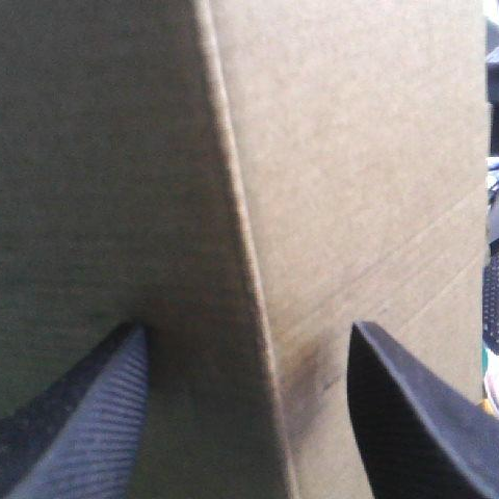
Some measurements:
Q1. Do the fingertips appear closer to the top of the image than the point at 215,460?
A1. Yes

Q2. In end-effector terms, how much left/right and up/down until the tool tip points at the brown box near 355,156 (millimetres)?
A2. Right by 25 mm, up by 43 mm

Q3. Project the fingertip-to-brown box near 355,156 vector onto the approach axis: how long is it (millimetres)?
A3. 24 mm

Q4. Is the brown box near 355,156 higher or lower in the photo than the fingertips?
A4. Higher

